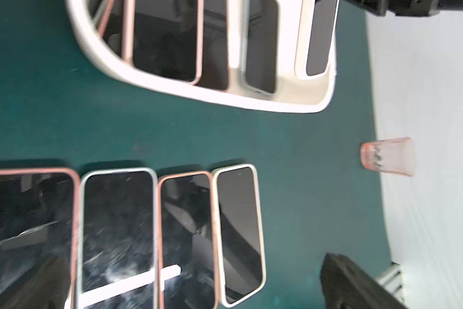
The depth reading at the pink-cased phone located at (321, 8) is 262 mm.
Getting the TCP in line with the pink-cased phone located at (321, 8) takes 121 mm to the right and 58 mm up.
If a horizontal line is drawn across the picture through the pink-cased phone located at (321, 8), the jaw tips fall below it.
